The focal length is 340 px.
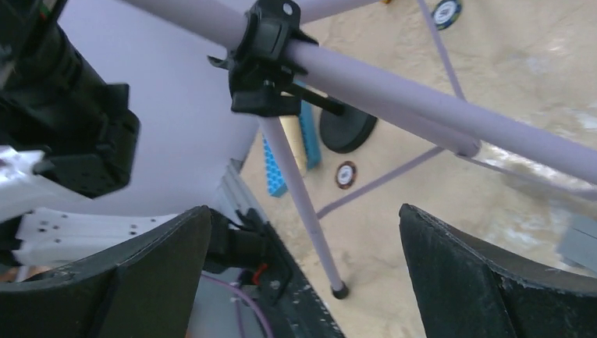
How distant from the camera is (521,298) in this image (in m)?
0.063

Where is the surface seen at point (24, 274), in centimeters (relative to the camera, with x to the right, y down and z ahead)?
(-35.3, 13.6, 43.8)

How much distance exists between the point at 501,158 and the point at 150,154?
66.6cm

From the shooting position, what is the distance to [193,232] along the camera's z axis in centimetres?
12.6

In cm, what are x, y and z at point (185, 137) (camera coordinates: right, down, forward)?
(-24.9, -6.9, 75.1)

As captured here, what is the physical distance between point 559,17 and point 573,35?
0.023m

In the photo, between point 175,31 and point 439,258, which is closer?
point 439,258

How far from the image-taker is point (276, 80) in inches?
6.33

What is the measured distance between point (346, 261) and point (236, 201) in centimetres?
36.3

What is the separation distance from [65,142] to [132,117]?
62mm

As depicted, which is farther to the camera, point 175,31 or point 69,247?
point 175,31

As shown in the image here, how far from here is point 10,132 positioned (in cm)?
25.4

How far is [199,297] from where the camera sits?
2.531ft

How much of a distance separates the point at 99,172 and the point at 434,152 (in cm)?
32.3

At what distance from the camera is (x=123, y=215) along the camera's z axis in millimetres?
769

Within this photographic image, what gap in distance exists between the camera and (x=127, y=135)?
307mm

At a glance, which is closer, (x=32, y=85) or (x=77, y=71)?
(x=32, y=85)

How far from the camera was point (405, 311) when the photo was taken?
0.340 m

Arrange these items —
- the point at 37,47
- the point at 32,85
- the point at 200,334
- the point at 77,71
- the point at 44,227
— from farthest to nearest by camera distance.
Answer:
the point at 200,334 > the point at 44,227 > the point at 77,71 > the point at 32,85 > the point at 37,47

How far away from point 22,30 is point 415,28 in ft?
1.315

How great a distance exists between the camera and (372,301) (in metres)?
0.379

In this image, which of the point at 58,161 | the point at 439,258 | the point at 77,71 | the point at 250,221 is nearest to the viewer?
the point at 439,258

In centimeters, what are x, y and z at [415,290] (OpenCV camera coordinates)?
(4.4, 4.6, 12.5)
